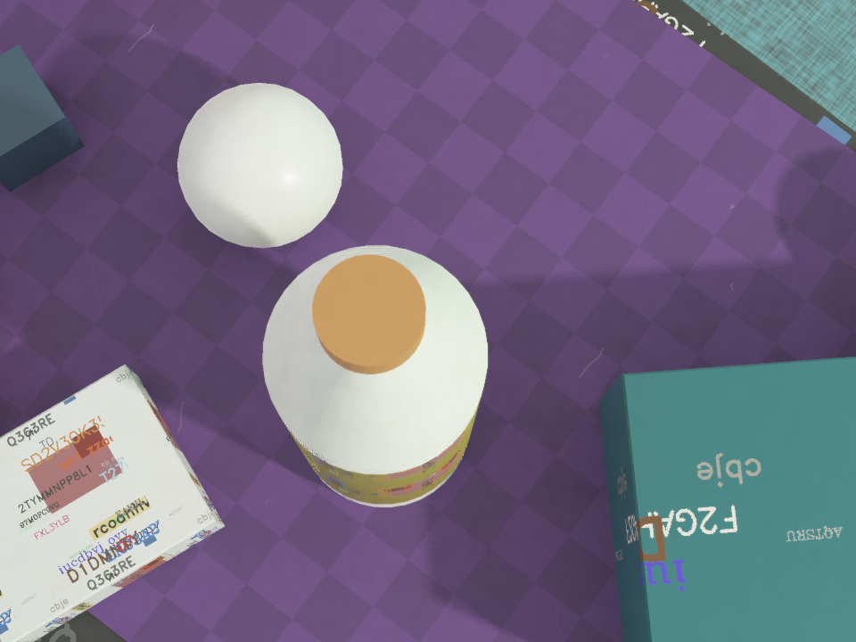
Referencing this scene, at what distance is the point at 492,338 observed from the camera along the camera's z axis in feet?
2.01

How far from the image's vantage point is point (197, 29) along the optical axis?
63.7 cm

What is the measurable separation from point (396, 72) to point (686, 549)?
238 millimetres

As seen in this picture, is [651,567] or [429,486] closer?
[651,567]

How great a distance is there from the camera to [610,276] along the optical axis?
0.62 metres

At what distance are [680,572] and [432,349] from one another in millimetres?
154

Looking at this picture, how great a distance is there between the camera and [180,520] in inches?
22.27

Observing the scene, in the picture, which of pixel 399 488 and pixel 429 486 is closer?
pixel 399 488

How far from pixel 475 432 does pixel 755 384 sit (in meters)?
0.12

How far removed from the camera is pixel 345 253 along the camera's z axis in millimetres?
459

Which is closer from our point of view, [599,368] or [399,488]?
[399,488]

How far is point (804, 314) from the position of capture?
615mm

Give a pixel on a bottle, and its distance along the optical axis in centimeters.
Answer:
(377, 372), 40.2 centimeters

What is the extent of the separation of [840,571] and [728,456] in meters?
0.06

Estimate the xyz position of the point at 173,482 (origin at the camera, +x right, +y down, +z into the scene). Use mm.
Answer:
(-96, 61, 569)

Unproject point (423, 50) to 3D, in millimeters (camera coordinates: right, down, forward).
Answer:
(-2, -115, 636)

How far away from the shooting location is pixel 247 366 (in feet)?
2.00

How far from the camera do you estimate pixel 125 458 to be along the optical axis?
570 millimetres
